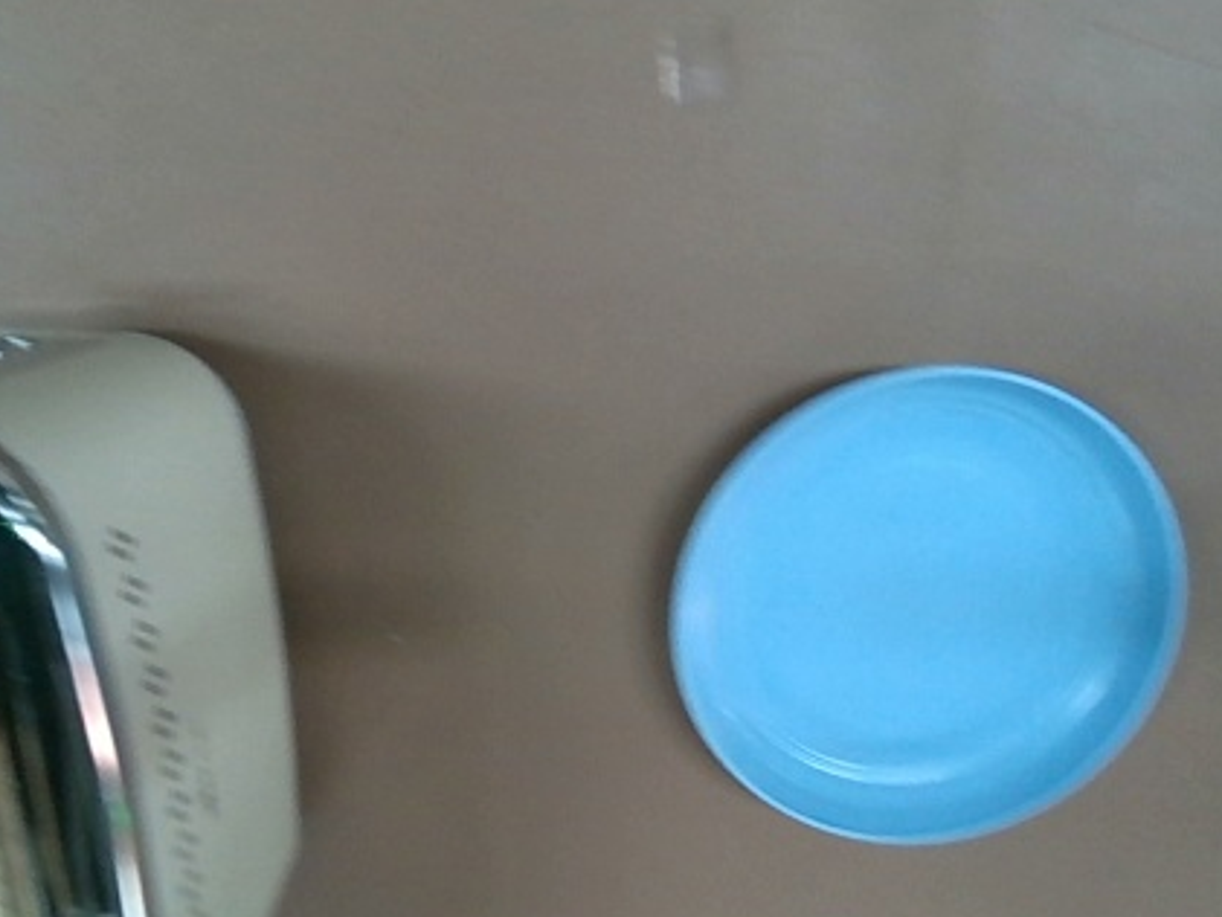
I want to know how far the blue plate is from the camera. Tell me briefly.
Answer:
The camera sees the blue plate at a depth of 45.2 centimetres.
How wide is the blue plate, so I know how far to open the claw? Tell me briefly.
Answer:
Measured across, the blue plate comes to 20.2 centimetres.
